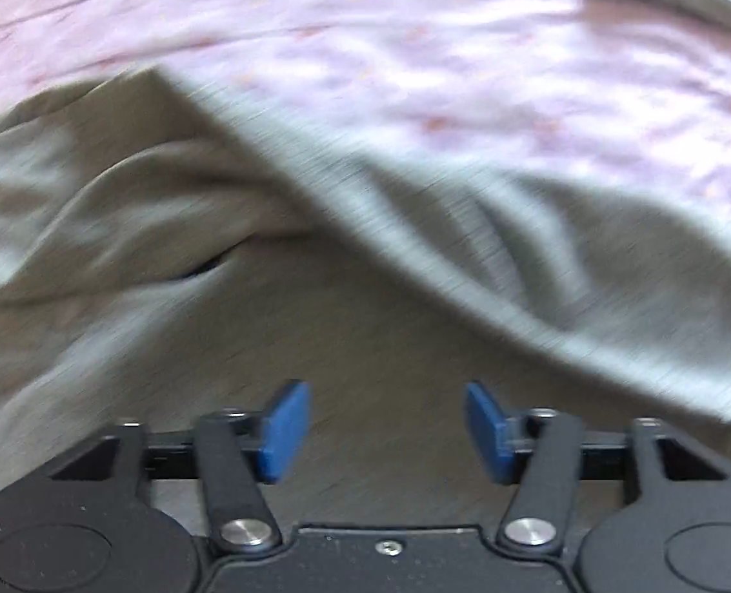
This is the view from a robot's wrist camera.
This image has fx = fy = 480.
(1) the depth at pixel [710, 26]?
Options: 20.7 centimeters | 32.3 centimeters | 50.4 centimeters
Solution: 32.3 centimeters
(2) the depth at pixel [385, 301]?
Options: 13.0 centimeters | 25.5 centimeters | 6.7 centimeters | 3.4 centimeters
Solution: 25.5 centimeters
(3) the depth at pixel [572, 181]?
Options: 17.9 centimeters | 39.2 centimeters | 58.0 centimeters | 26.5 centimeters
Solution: 26.5 centimeters
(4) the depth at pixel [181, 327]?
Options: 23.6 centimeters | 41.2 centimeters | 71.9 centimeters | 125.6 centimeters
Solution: 23.6 centimeters
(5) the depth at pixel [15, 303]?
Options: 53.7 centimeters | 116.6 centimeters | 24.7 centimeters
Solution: 24.7 centimeters
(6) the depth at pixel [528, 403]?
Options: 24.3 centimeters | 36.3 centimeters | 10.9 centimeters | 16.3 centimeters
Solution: 24.3 centimeters
